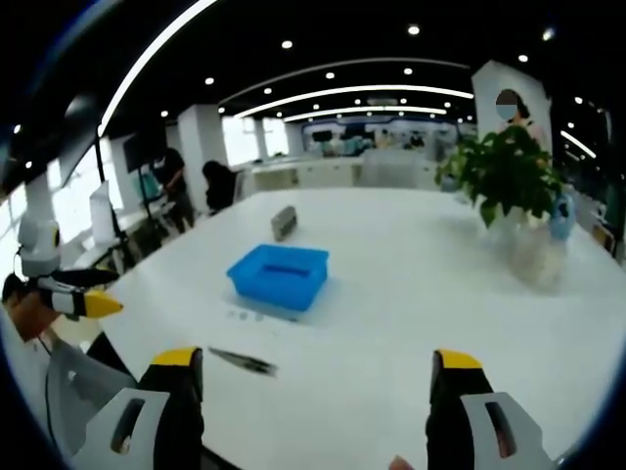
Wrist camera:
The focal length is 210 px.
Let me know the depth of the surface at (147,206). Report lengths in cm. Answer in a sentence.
Along the camera's viewing axis, the surface at (147,206) is 134.1 cm out.

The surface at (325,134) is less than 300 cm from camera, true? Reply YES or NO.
NO

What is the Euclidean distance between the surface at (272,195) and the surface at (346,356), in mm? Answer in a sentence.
The estimated distance from the surface at (346,356) to the surface at (272,195) is 1063 mm.

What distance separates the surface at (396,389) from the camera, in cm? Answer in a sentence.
The estimated depth of the surface at (396,389) from the camera is 19.4 cm.

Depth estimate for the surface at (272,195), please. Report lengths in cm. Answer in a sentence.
The surface at (272,195) appears at a camera distance of 116.2 cm.

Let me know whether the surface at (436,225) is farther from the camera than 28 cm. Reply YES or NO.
YES

